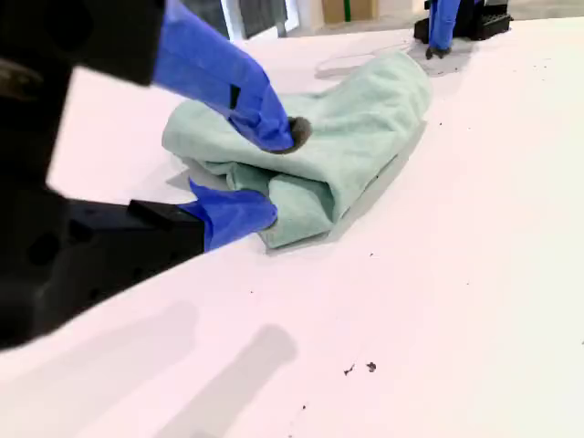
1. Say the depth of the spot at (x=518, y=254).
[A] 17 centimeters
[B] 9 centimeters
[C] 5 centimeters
[A] 17 centimeters
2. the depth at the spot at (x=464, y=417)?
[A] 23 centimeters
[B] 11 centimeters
[B] 11 centimeters
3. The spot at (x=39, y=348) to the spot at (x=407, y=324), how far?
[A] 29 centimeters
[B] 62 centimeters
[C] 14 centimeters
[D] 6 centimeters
[C] 14 centimeters
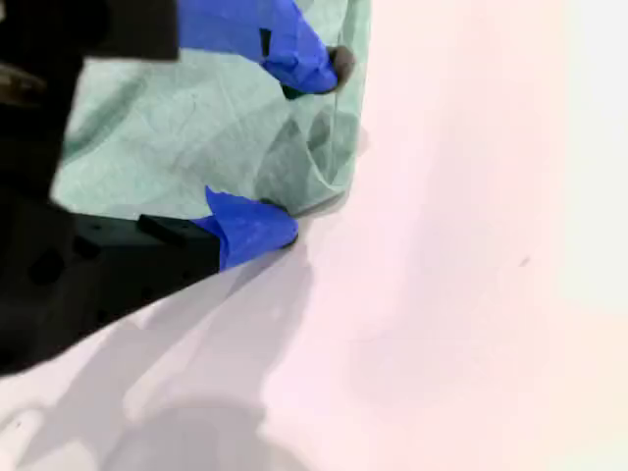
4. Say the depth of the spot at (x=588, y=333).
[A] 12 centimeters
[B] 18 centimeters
[A] 12 centimeters
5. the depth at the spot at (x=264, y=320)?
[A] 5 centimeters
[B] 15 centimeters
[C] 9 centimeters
[B] 15 centimeters
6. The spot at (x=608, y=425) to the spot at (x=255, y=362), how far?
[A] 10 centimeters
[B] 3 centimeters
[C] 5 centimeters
[A] 10 centimeters
